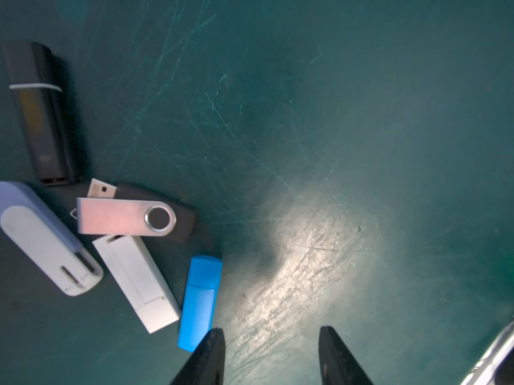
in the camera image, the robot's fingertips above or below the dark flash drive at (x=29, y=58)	Below
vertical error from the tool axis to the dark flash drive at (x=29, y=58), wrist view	Up by 3.9 inches
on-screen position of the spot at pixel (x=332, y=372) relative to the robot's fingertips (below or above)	Below
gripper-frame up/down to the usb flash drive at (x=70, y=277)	Up by 0.3 inches
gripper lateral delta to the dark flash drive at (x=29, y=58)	Left by 4.1 inches
